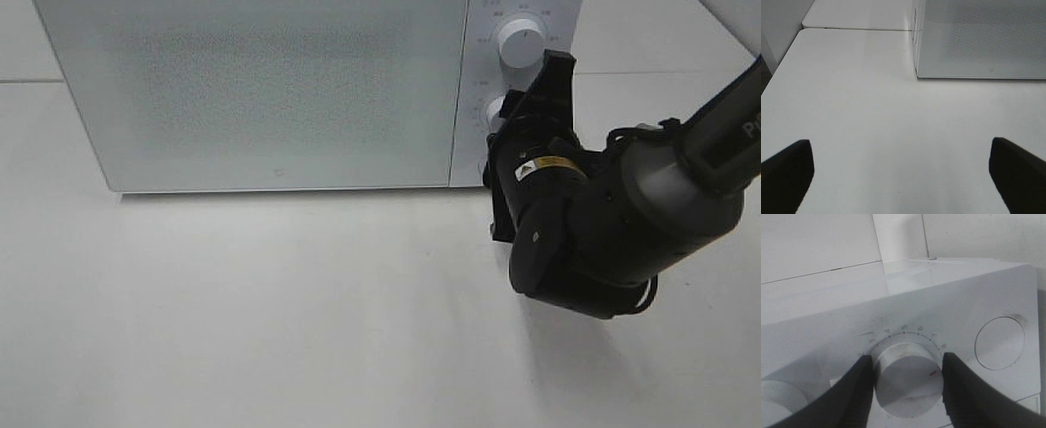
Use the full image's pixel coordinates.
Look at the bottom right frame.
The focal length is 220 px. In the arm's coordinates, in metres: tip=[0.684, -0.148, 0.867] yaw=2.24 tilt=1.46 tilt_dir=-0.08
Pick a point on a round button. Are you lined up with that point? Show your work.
Round button: at (999, 343)
Where the gripper would land if it went straight down: (904, 370)
Error right in the image ≈ -0.008 m (measured parallel to the ground, though from here the point appears right of the landing spot)
Error up in the image ≈ -0.009 m (measured parallel to the ground, though from here the point appears above the landing spot)
Image right, in the arm's axes = (cos(yaw), sin(yaw)) = (cos(2.24), sin(2.24)) = (-0.620, 0.784)
Image up, in the arm's axes = (-sin(yaw), cos(yaw)) = (-0.784, -0.620)
Move = error right × image right + error up × image up = -0.008 × (-0.620, 0.784) + (-0.009) × (-0.784, -0.620) = (0.012, -0.001) m
New position = tip + move = (0.684, -0.148) + (0.012, -0.001) = (0.696, -0.149) m
Length of the move = √(0.012² + (-0.001)²) = 0.012 m
Lined up (within 0.02 m)? 0.012 < 0.02, so yes
